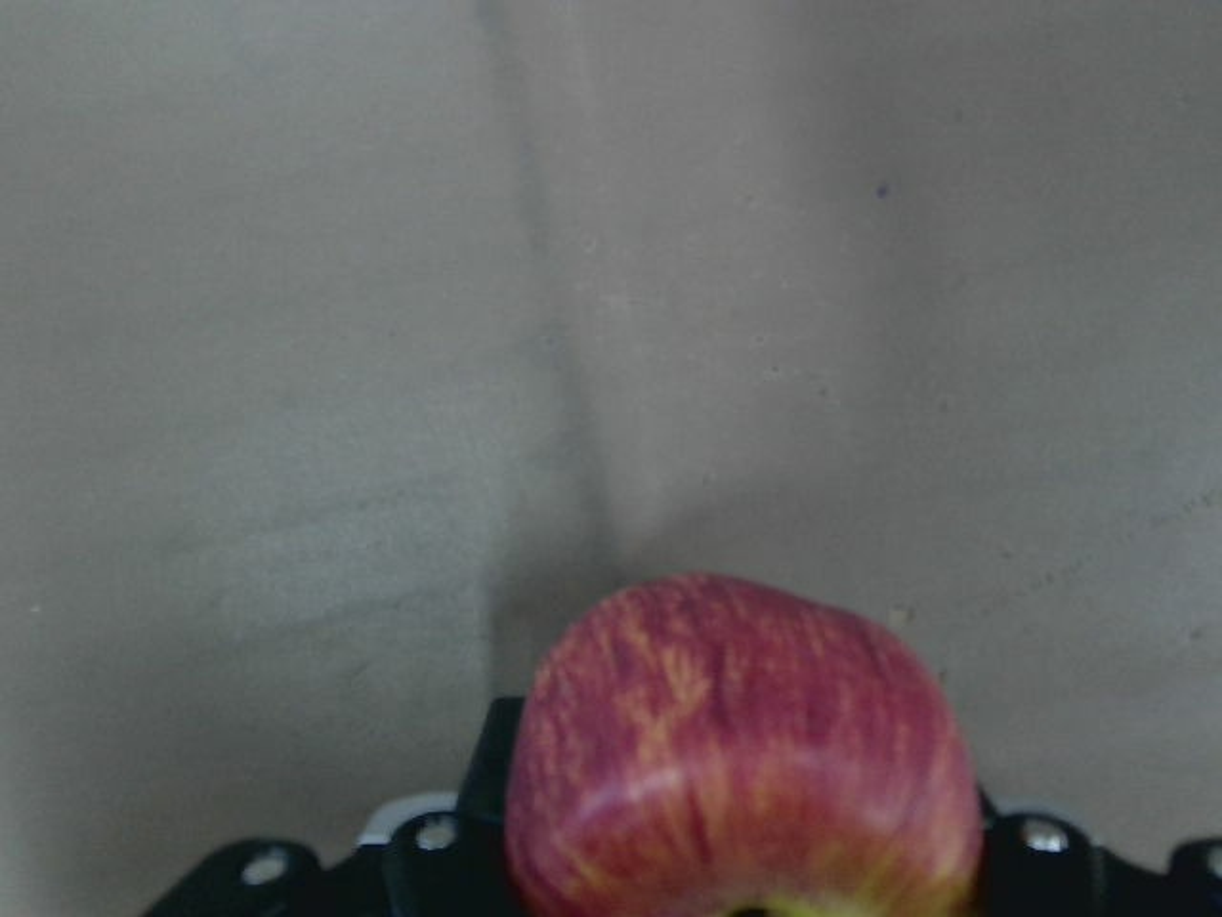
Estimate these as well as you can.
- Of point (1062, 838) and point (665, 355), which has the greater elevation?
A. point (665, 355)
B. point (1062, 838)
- B
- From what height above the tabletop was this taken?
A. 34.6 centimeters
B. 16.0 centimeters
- B
